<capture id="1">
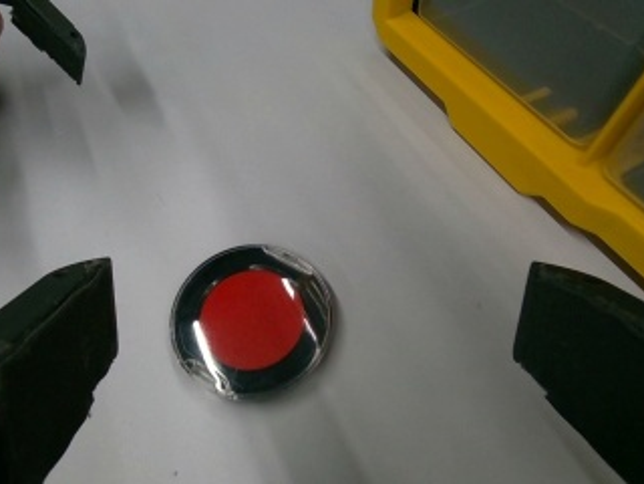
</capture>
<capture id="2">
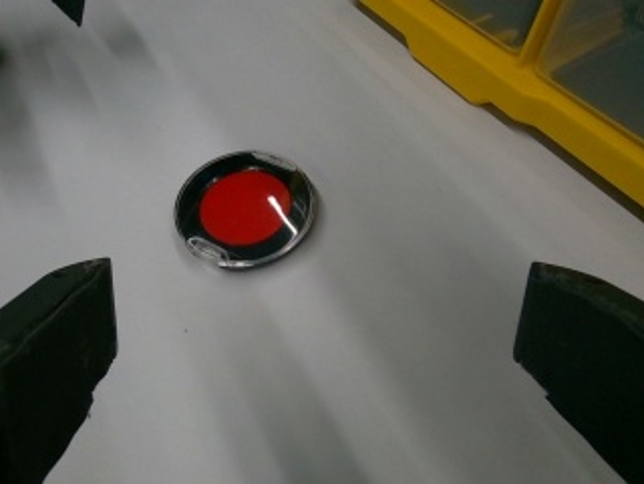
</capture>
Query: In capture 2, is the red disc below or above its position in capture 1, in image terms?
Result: Above.
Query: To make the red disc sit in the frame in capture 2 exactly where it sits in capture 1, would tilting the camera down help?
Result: No.
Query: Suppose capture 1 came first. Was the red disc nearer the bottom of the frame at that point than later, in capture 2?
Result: Yes.
